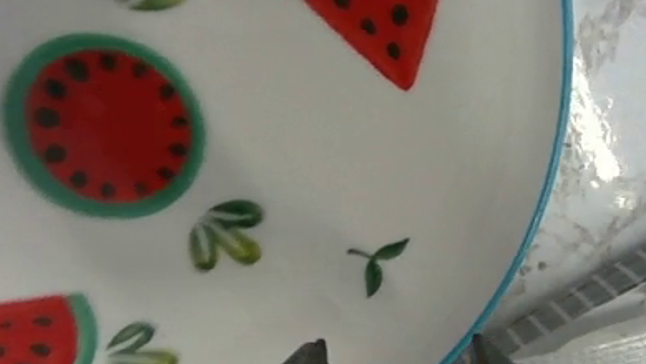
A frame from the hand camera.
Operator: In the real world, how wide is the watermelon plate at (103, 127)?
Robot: approx. 4.2 cm
